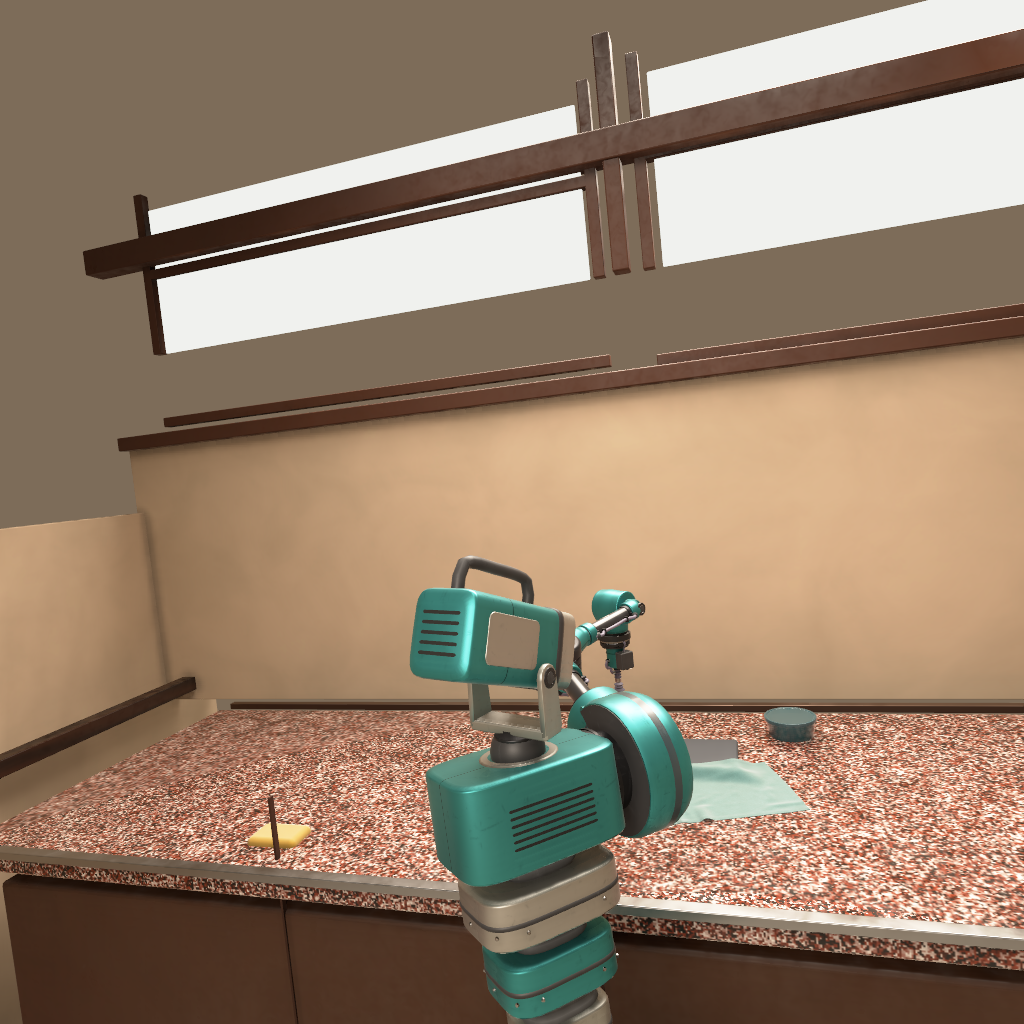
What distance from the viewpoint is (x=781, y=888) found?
47.17 inches

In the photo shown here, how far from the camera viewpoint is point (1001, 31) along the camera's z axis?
184.0 centimetres

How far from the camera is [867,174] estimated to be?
6.413ft

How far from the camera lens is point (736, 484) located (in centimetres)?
213.9

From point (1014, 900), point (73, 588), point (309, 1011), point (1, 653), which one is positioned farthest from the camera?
point (73, 588)

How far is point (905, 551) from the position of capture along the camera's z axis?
2.023 meters

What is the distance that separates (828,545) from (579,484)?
75.2 cm

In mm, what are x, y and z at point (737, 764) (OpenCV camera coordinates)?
(516, 577, 1642)

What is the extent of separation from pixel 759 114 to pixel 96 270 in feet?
7.643

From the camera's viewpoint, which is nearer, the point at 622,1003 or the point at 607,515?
the point at 622,1003

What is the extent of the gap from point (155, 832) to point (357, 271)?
1749 mm

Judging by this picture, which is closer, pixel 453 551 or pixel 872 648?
pixel 872 648

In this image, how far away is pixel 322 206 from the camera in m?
2.372

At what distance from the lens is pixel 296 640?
8.632 ft

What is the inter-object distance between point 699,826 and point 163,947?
1.184 meters

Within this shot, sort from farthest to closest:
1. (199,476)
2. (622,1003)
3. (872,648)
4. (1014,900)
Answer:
(199,476)
(872,648)
(622,1003)
(1014,900)

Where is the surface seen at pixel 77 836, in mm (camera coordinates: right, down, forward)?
(-997, 744, 1648)

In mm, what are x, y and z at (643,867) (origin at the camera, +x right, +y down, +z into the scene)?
(238, 643, 1299)

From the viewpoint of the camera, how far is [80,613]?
8.133 feet

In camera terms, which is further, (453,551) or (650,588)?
(453,551)

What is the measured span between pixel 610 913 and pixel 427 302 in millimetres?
1835

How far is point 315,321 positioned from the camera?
8.127 ft

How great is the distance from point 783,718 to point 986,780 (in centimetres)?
43.8
